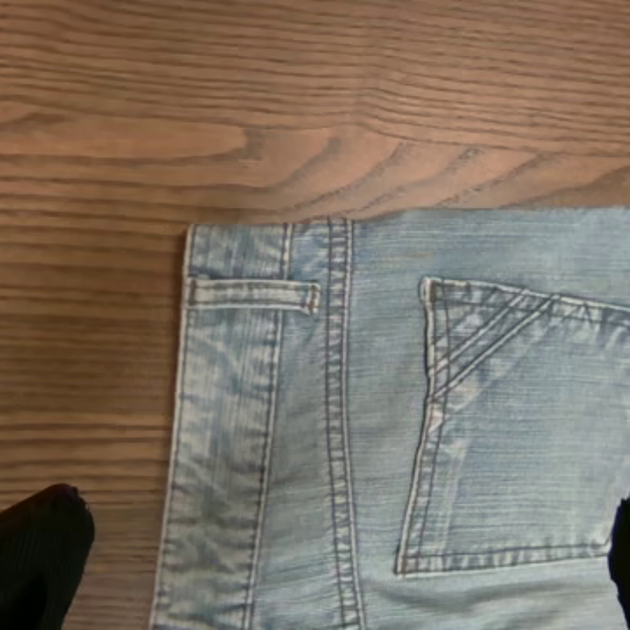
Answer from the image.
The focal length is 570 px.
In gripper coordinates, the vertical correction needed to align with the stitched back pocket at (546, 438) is 95 mm down.
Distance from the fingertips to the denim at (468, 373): 171 mm.
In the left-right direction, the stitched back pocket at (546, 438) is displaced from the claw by 92 mm to the right.
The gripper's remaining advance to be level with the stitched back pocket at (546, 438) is 142 mm.
